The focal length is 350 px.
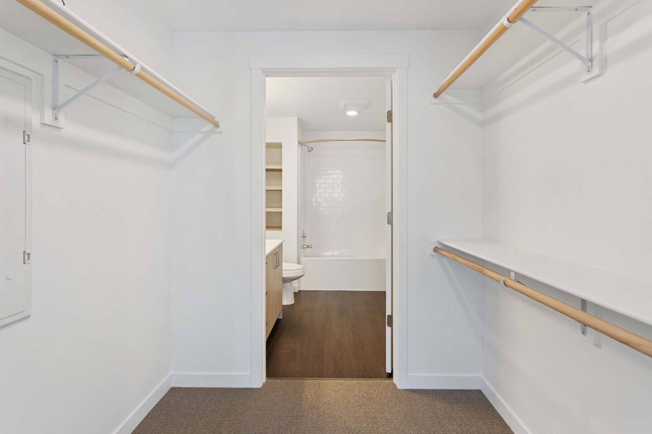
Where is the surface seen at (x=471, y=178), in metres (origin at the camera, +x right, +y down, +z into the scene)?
(0.89, -0.24, 2.16)

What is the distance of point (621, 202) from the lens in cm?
112

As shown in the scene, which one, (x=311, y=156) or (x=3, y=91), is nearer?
(x=3, y=91)

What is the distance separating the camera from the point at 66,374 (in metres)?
1.34

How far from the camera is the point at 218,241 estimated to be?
219 cm

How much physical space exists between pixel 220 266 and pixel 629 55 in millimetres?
2102

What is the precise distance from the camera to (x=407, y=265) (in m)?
2.17

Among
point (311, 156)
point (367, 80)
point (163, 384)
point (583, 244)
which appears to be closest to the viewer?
point (583, 244)

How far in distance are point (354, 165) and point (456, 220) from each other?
3.30m

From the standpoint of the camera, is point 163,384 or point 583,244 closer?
point 583,244

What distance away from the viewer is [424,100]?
2.15 metres

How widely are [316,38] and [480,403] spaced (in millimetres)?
2367

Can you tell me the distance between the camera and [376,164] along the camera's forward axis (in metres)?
5.34

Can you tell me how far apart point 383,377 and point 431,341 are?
430 mm

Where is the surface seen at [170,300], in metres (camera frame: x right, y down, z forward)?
(-0.97, 0.52, 2.19)

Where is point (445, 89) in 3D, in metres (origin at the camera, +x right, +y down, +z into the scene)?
(0.69, -0.74, 2.03)

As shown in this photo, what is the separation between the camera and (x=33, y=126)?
119cm

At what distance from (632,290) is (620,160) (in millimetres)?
431

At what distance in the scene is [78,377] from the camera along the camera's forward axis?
4.59 feet

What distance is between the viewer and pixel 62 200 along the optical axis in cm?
132

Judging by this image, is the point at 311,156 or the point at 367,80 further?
the point at 311,156

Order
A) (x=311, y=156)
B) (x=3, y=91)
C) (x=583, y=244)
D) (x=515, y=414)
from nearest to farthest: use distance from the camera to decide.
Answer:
(x=3, y=91) < (x=583, y=244) < (x=515, y=414) < (x=311, y=156)

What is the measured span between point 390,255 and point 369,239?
3.06 meters
